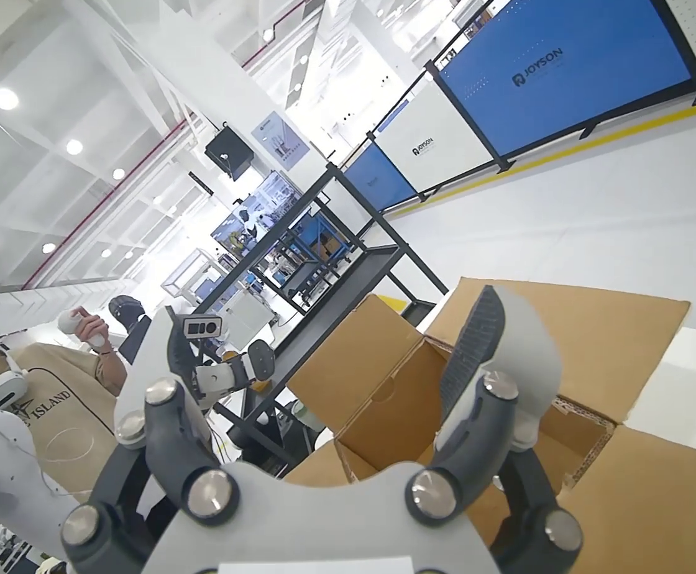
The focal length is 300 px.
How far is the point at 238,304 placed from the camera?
339.6 centimetres

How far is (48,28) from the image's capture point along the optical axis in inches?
113.39

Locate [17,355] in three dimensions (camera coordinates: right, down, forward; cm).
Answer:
(-98.4, 20.8, 80.6)

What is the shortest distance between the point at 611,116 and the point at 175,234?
635.7 cm

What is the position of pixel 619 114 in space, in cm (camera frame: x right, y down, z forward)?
(181.8, -114.1, 188.7)

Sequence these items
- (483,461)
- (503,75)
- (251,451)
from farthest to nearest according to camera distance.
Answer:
1. (503,75)
2. (251,451)
3. (483,461)

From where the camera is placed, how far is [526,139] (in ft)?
8.182

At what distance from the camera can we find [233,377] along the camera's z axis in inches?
16.63

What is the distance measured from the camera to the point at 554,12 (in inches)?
64.32

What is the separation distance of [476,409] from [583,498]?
23.1cm

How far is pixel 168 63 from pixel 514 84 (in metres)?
3.670

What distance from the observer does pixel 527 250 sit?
1.720 m

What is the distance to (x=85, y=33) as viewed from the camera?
3212 millimetres

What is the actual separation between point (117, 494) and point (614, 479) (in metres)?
0.287

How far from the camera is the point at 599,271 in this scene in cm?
127.8

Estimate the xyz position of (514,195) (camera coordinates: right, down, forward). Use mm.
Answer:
(1258, -675, 2277)

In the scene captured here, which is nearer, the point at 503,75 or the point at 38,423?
the point at 38,423

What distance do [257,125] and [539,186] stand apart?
307.2 centimetres

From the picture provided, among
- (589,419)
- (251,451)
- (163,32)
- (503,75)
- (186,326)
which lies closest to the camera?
(589,419)

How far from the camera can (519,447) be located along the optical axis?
0.259 ft

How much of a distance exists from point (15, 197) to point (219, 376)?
6.144 metres

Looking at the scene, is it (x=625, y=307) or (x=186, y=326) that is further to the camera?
(x=186, y=326)

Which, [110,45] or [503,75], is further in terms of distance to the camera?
[110,45]
